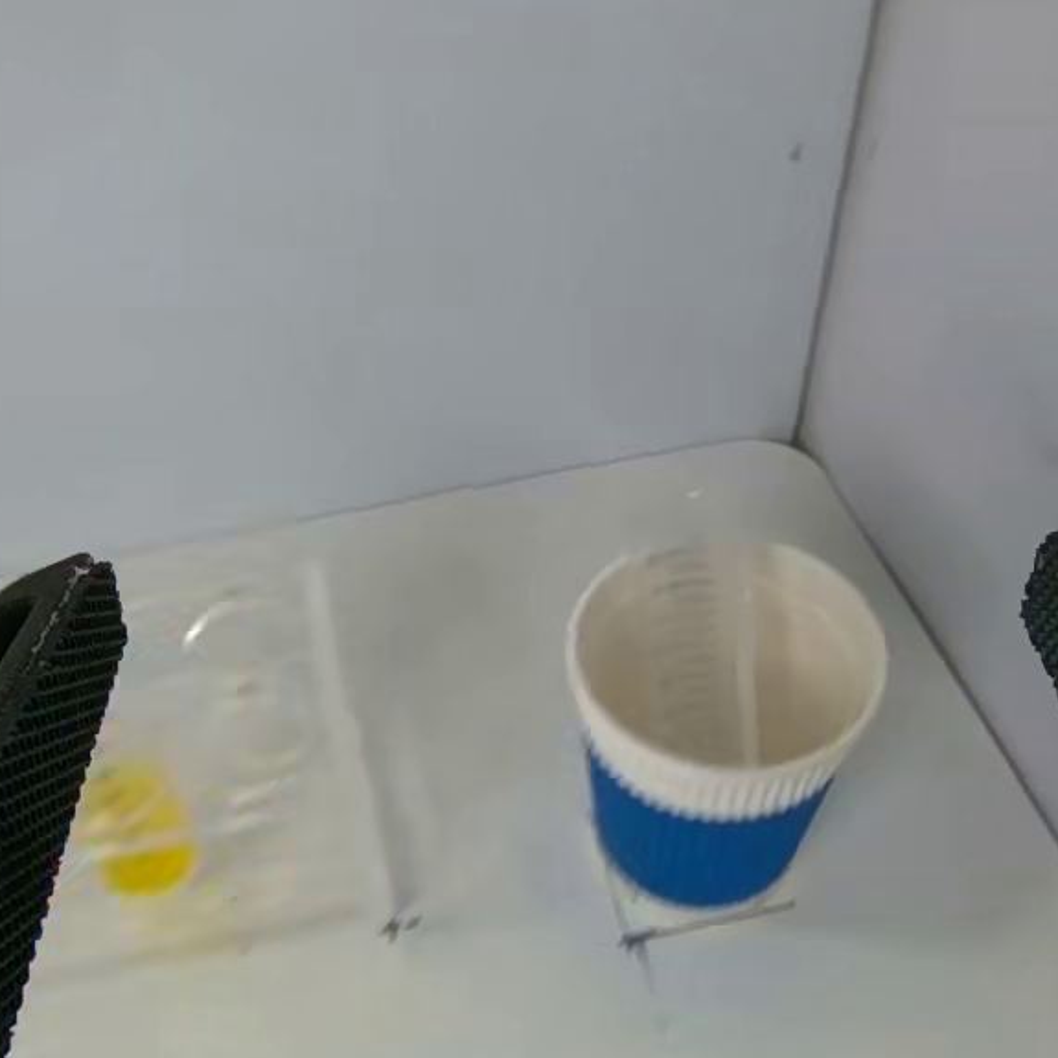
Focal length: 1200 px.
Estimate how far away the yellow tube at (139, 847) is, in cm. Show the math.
True size ≈ 3.8 cm
Opposite edges: (114, 764), (155, 897)
Size in the image = √((155 - 114)² + (897 - 764)²) = 139 px
Depth = focal length · true size / size in the image = 1200 · 3.8 / 139 = 32.8 cm
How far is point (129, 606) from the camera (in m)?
0.439
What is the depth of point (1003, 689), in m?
0.376
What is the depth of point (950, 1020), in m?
0.325
